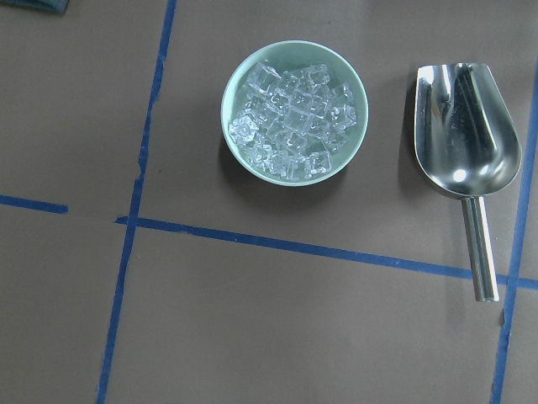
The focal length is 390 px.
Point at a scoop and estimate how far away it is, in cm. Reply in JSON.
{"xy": [467, 149], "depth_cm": 37.9}
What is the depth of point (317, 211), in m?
0.409
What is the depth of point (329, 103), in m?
0.377
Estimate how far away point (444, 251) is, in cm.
40.1
